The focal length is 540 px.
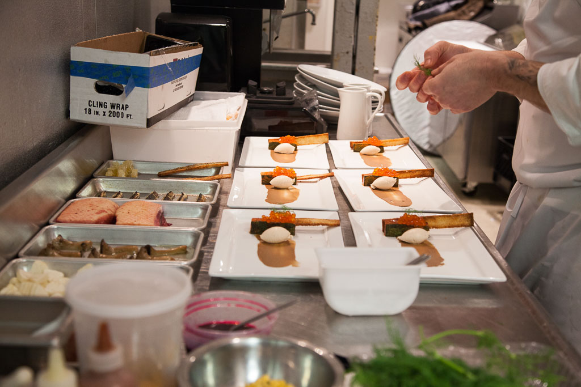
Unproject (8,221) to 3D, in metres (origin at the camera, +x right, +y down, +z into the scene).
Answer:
(-0.58, 0.06, 1.11)

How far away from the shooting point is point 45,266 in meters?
1.05

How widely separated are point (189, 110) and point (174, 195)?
46 cm

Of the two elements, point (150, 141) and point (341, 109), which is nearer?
point (150, 141)

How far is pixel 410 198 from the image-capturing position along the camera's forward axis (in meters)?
1.61

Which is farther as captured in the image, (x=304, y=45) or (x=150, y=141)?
(x=304, y=45)

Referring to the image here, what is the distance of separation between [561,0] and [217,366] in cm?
132

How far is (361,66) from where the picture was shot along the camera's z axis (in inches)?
112

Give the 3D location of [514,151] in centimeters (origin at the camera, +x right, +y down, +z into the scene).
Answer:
(71, -13, 171)

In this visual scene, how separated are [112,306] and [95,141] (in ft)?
3.76

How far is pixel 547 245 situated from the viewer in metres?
1.55

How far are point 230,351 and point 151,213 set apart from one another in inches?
24.9

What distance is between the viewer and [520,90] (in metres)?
1.31

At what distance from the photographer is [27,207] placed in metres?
1.20

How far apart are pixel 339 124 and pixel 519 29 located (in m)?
3.07

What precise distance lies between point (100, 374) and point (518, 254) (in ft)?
4.47

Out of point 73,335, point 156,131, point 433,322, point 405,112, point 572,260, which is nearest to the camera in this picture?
point 73,335

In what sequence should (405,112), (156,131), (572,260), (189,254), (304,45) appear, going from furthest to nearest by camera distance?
(304,45) > (405,112) > (156,131) > (572,260) > (189,254)

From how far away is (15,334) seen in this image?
835 mm

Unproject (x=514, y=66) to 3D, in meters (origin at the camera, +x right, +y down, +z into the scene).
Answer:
(0.55, -0.31, 1.31)

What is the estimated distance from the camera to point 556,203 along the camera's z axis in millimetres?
1514

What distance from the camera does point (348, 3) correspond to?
270cm

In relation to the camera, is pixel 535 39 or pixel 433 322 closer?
pixel 433 322
